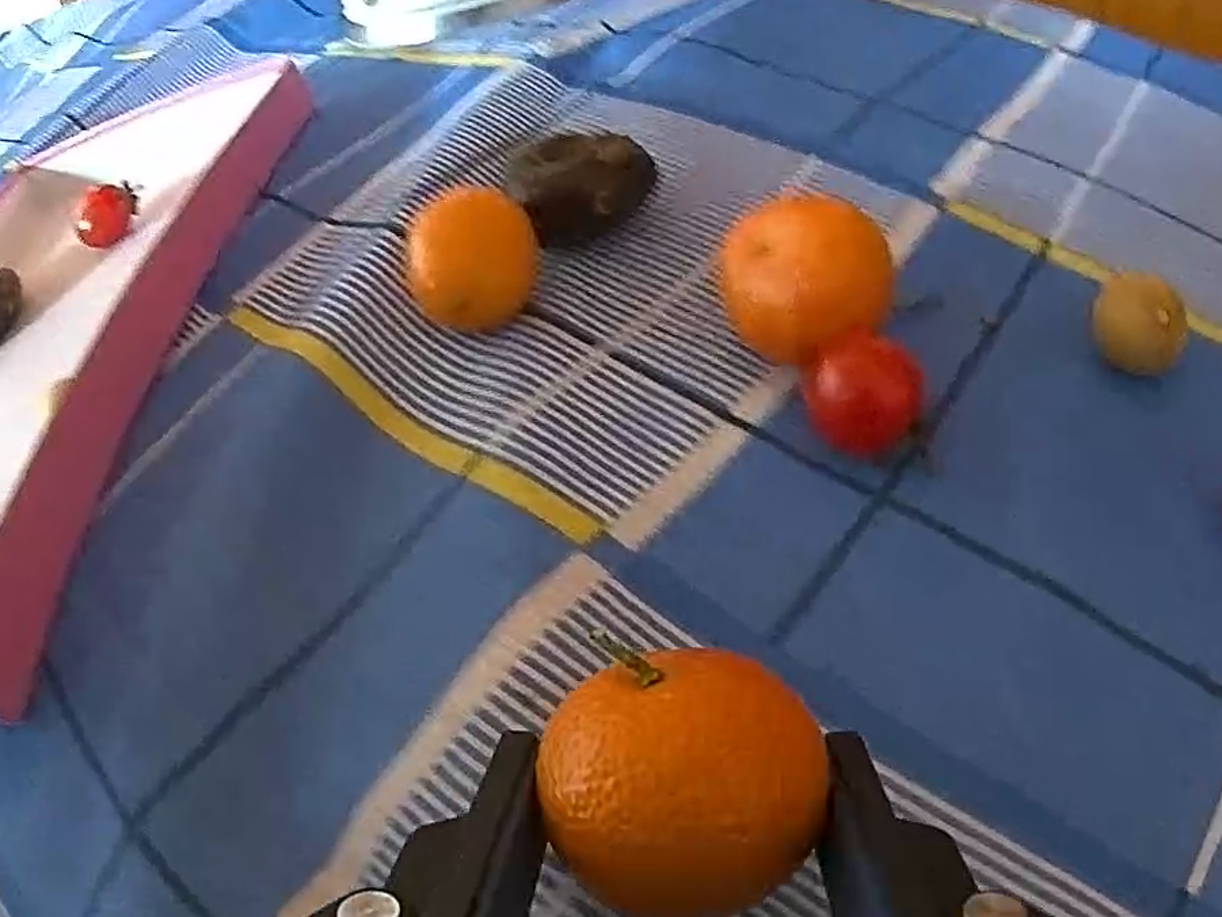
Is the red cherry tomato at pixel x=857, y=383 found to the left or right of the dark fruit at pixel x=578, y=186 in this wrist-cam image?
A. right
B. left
A
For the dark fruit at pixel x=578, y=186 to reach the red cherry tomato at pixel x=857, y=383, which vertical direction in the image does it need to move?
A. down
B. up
A
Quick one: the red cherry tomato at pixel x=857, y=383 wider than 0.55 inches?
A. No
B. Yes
B
